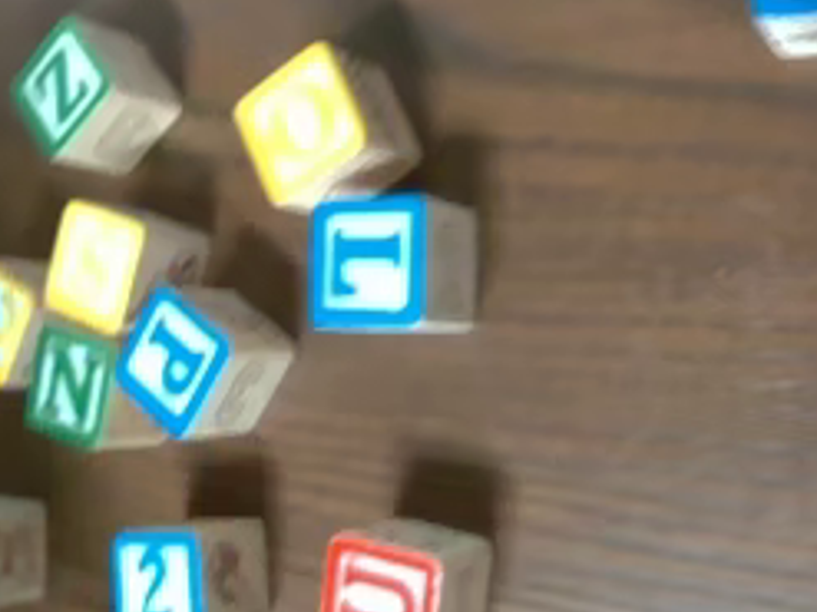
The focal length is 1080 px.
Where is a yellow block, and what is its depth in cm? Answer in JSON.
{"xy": [302, 120], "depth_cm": 25.9}
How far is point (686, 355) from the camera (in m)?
0.244
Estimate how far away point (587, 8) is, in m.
0.256
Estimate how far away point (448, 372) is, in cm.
27.3
